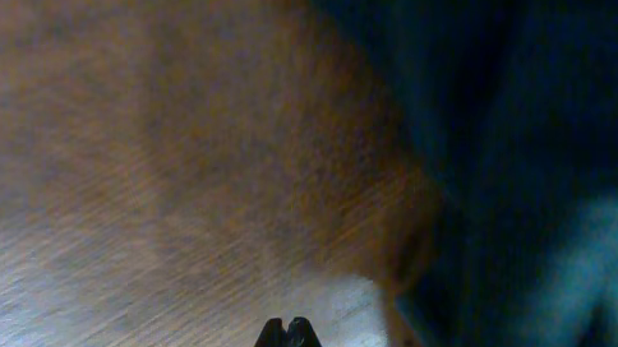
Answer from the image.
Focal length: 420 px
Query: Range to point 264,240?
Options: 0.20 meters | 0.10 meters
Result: 0.10 meters
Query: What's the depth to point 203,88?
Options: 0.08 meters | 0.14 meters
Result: 0.08 meters
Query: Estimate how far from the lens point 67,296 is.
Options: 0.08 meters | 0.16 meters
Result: 0.08 meters
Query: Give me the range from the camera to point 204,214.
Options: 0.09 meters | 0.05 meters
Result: 0.09 meters
